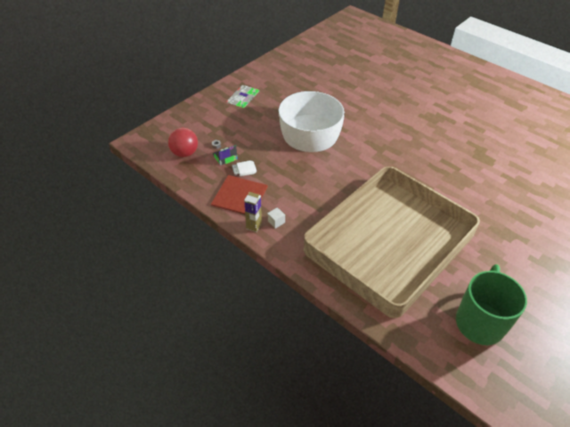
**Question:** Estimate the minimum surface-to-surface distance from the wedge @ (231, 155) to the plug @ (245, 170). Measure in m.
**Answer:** 0.021 m

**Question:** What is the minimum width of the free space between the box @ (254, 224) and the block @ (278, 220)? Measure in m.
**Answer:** 0.015 m

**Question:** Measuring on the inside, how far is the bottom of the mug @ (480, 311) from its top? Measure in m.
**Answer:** 0.090 m

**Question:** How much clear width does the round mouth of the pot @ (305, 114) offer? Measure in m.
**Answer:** 0.149 m

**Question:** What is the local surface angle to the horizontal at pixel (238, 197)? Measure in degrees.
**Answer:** 0°

